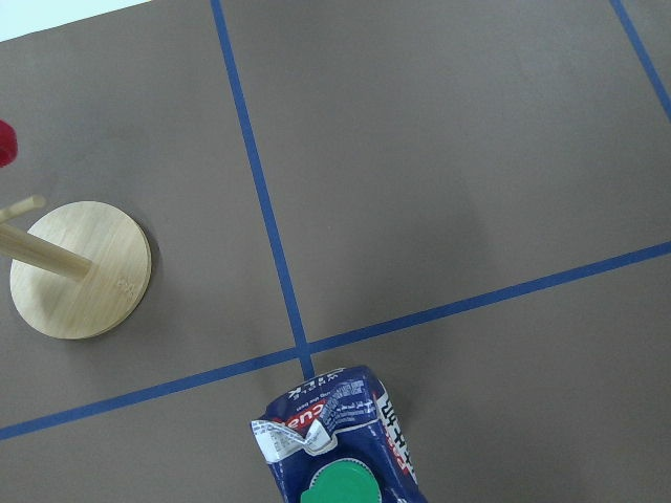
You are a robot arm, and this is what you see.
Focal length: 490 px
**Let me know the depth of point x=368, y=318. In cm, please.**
Roughly 43.4 centimeters.

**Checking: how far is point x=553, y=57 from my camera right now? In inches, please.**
Roughly 19.2 inches.

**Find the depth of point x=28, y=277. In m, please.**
Roughly 0.442 meters.

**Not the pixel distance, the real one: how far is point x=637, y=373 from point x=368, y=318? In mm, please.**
Roughly 233 millimeters.

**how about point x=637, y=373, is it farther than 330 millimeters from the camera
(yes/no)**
Yes.

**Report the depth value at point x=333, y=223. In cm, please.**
Roughly 45.6 centimeters.

